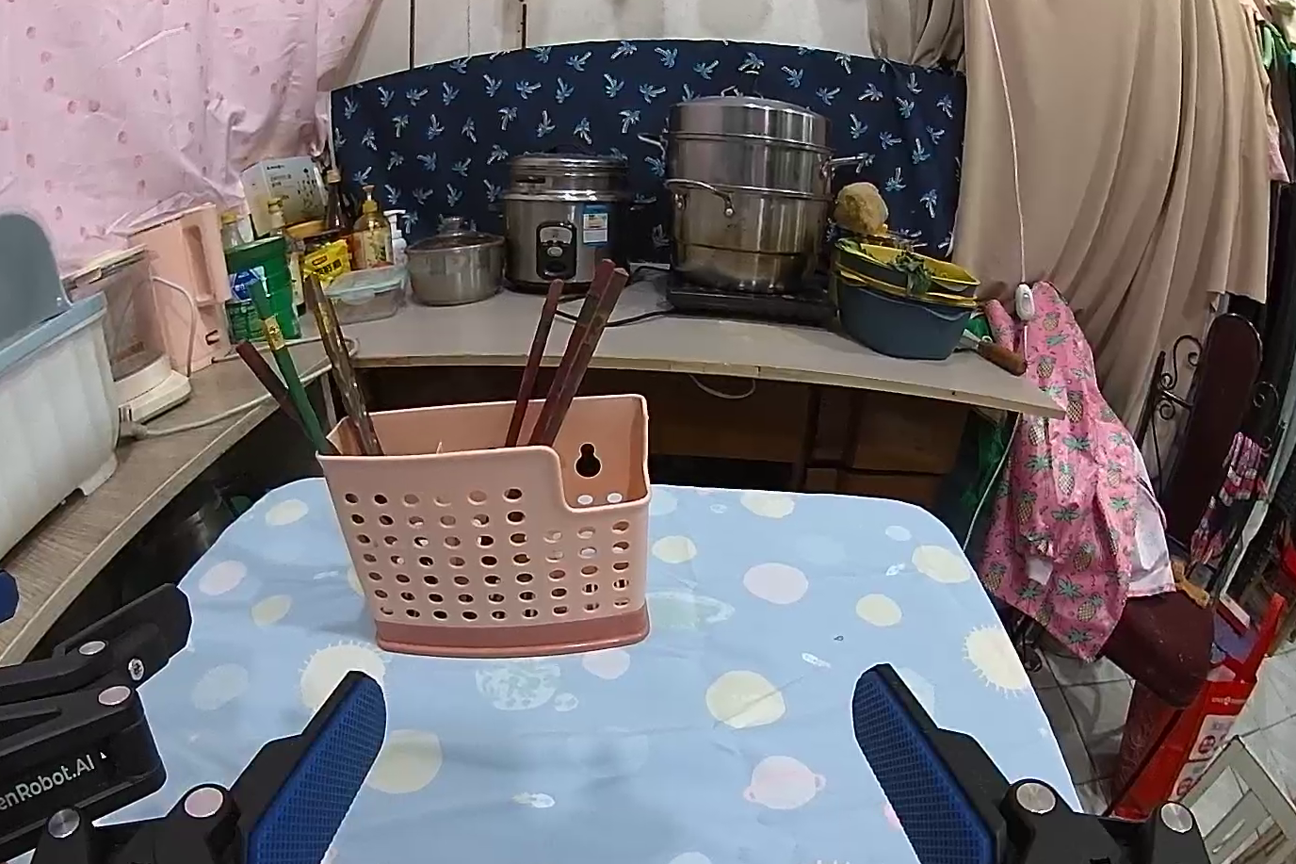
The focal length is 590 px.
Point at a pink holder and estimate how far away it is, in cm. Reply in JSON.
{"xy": [497, 533], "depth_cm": 31.6}
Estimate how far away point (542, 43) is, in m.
1.009
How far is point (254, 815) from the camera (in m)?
0.063
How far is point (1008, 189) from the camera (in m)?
0.847
